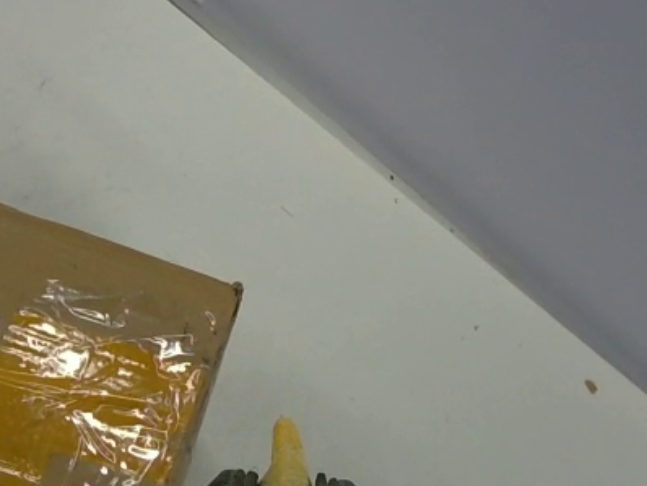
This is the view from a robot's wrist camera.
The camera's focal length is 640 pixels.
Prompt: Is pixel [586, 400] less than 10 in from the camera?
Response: no

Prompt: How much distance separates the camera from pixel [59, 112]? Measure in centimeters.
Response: approximately 54.6 cm

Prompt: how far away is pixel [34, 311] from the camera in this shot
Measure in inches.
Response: approximately 9.2 in

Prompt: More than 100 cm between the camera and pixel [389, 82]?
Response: no

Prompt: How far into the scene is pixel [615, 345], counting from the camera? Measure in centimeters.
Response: approximately 61.2 cm

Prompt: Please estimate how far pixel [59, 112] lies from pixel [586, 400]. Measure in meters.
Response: approximately 0.526 m

